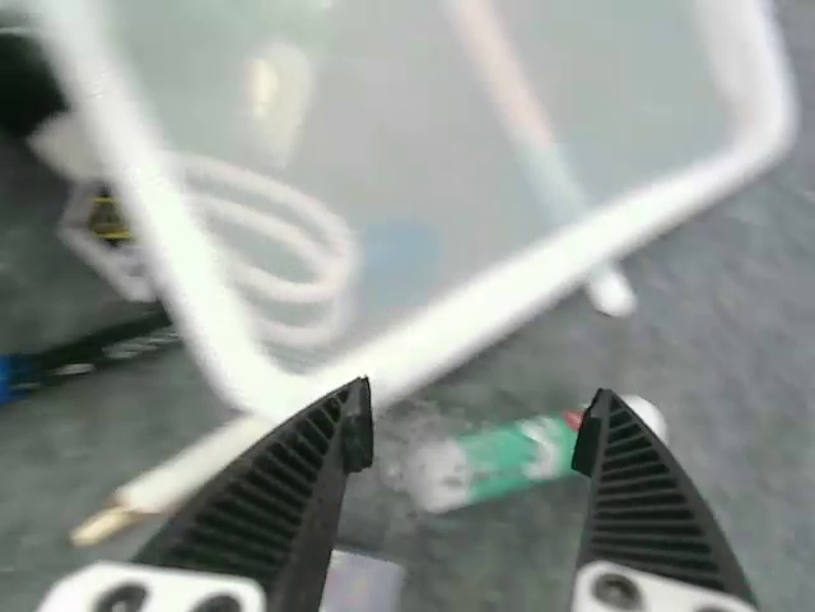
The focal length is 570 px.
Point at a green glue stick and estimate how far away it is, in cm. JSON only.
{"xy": [456, 472], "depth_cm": 17.5}
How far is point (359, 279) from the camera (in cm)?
17.7
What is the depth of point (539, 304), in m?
0.197
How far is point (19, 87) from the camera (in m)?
0.152
